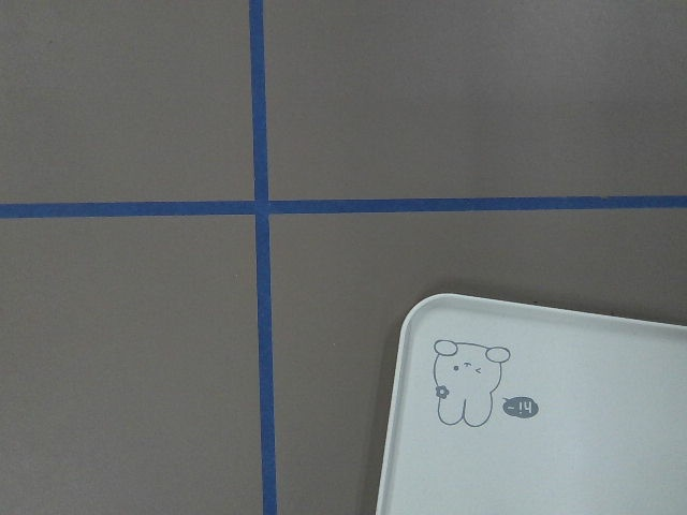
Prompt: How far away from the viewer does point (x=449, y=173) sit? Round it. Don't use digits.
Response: thirty-eight centimetres

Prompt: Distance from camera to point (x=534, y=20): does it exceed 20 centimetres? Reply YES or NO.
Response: YES

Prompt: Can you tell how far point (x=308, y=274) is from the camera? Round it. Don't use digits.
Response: thirty-seven centimetres

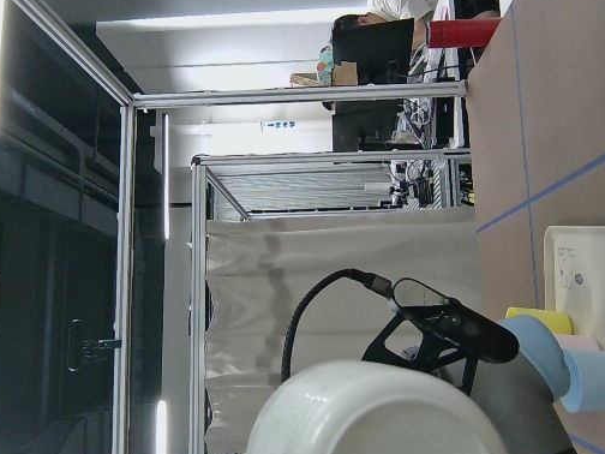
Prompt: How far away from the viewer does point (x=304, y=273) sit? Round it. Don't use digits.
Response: two hundred four centimetres

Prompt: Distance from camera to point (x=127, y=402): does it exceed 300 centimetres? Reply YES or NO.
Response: NO

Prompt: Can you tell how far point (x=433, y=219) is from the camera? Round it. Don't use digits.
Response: two hundred two centimetres

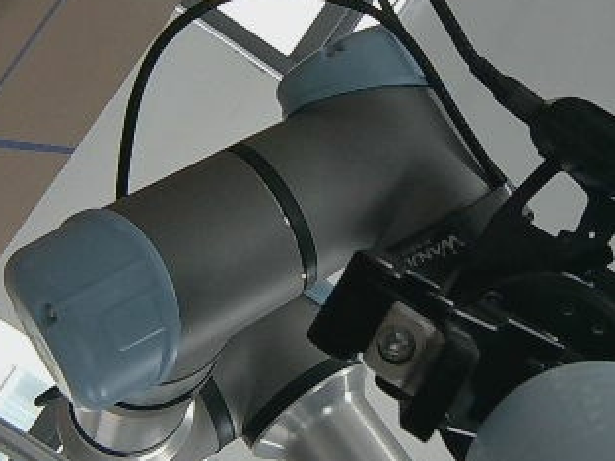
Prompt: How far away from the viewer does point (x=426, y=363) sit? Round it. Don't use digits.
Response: twenty-two centimetres

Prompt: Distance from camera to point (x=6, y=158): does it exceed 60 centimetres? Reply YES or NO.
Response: YES

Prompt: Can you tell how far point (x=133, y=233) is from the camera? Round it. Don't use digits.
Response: forty centimetres

